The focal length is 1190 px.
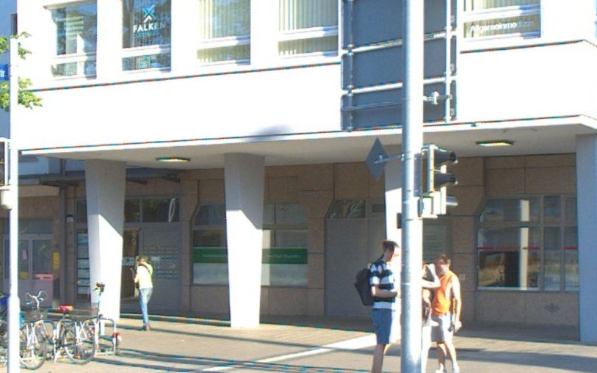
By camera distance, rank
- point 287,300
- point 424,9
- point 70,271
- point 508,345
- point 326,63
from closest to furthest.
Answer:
point 424,9
point 508,345
point 326,63
point 287,300
point 70,271

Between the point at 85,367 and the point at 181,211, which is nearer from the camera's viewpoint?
the point at 85,367

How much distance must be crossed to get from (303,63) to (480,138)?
4096 mm

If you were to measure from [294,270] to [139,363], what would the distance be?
12703 mm

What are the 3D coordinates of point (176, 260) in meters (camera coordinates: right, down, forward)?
(-3.58, 2.07, 34.60)

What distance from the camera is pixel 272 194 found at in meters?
33.0

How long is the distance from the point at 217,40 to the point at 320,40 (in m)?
2.40

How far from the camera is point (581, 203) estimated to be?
80.6 ft

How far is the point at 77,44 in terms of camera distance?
28.9m

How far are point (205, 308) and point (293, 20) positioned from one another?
10.9m

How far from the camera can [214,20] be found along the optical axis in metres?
26.7

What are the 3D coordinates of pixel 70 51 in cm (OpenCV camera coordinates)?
(-555, -316, 2879)

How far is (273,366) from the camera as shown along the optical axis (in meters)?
19.5

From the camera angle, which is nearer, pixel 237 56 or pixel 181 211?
pixel 237 56

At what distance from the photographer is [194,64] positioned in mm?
26441

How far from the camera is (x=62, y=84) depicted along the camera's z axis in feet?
91.5

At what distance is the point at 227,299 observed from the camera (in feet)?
110

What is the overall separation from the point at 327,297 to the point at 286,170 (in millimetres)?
3532

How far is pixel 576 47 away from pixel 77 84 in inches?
454

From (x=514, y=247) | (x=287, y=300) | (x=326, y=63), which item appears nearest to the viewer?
(x=326, y=63)

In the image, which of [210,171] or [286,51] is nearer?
[286,51]

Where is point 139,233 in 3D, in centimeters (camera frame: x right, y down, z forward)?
(-473, 131, 3511)

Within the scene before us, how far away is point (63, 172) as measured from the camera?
120ft
